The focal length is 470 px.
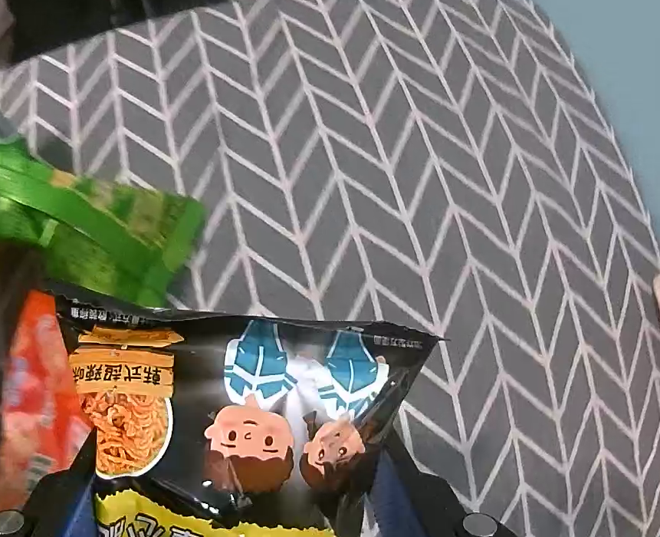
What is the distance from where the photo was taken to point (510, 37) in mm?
282

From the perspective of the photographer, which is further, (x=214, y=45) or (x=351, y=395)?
(x=214, y=45)

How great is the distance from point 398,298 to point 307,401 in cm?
13.4

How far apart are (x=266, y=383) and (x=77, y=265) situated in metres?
0.117

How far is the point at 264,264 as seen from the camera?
22.2 centimetres

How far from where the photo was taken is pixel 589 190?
254 mm

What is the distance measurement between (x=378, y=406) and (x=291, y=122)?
182mm

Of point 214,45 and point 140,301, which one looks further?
point 214,45

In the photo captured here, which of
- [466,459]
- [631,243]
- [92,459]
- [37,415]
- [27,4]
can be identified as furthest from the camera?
[27,4]

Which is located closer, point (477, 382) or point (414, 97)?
point (477, 382)

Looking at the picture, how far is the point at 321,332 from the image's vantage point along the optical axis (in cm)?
10.1

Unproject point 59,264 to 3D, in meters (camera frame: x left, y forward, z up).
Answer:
(0.105, 0.163, 0.003)

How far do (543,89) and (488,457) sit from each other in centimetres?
22.4

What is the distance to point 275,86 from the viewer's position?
0.250 metres

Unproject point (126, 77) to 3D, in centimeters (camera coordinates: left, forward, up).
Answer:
(11.4, 24.4, 11.6)

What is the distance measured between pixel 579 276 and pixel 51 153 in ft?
0.986

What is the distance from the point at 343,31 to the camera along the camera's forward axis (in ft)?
0.870

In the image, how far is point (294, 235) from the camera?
0.745ft

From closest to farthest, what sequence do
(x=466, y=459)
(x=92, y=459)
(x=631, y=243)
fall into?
(x=92, y=459), (x=466, y=459), (x=631, y=243)

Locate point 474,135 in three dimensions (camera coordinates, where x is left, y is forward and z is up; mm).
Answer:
(-84, 255, 76)

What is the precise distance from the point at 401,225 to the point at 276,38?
0.441 feet

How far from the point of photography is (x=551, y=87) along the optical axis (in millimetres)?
274

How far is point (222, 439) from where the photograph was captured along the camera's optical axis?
90 millimetres
